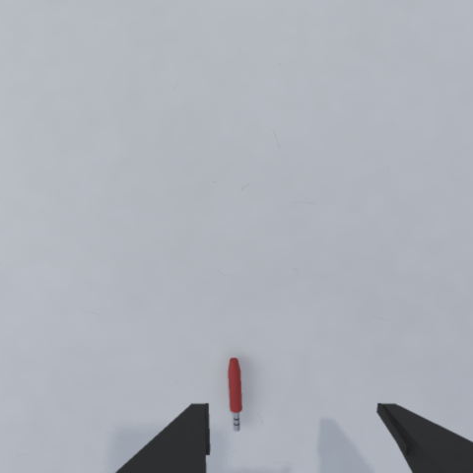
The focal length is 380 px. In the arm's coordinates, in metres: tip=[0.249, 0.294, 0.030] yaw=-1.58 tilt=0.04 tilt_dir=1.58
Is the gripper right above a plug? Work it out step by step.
Plug: at (235, 391)
Spot straight below the gripper: (270, 331)
Error right in the picture ≈ -0.019 m
Error up in the picture ≈ -0.032 m
Picture right, in the arm's axes = (cos(yaw), sin(yaw)) = (cos(-1.58), sin(-1.58)) = (-0.009, -1.000)
Picture up, in the arm's axes = (-sin(yaw), cos(yaw)) = (1.000, -0.009)
Move = error right · picture right + error up · picture up = -0.019 · (-0.009, -1.000) + (-0.032) · (1.000, -0.009) = (-0.032, 0.019) m
Target = tip + move = (0.249, 0.294) + (-0.032, 0.019) = (0.217, 0.313) m
Distance to move = √((-0.032)² + 0.019²) = 0.037 m
Lined up (within 0.02 m)? 0.037 ≥ 0.02, so no
